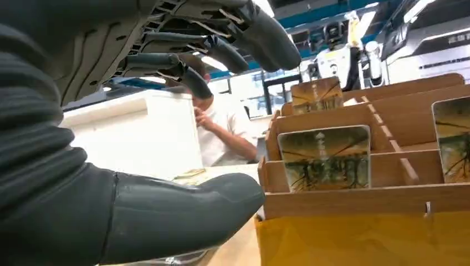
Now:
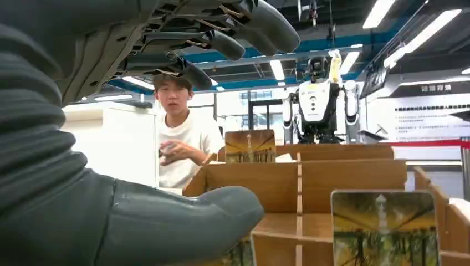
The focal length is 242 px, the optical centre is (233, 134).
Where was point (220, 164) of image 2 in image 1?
[288, 116]
